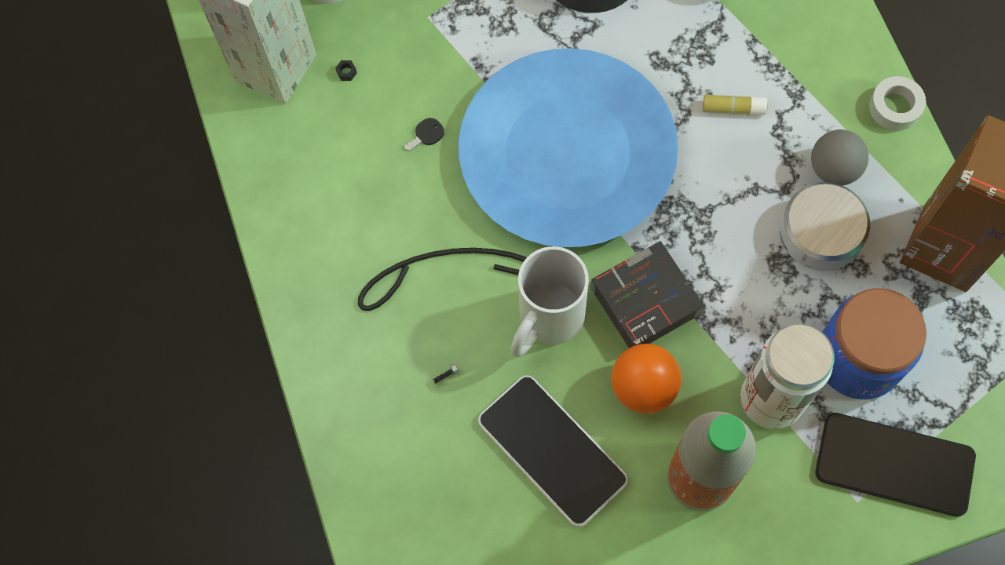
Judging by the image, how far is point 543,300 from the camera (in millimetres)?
1327

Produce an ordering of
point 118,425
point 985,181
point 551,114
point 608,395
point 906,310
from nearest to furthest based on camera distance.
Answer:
1. point 985,181
2. point 906,310
3. point 608,395
4. point 551,114
5. point 118,425

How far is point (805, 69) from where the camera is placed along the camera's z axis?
1.411m

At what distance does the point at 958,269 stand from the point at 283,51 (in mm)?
702

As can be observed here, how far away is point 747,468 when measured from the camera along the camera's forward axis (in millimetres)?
1132

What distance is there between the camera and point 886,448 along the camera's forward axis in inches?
49.75

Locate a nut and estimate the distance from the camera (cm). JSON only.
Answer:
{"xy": [345, 65], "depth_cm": 142.0}

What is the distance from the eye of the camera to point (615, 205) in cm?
135.3

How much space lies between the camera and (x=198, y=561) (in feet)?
6.273

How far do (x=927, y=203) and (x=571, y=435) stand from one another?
42.6cm

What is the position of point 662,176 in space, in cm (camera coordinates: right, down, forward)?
(16.3, -10.9, 135.5)

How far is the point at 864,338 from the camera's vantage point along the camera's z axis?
3.971 ft

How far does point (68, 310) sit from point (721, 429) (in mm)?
1280

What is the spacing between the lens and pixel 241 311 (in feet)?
6.688

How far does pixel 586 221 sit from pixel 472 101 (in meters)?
0.177

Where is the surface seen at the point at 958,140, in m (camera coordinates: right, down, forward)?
(0.722, -0.226, 2.105)

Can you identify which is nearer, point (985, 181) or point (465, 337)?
point (985, 181)

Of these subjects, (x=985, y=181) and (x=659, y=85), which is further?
(x=659, y=85)
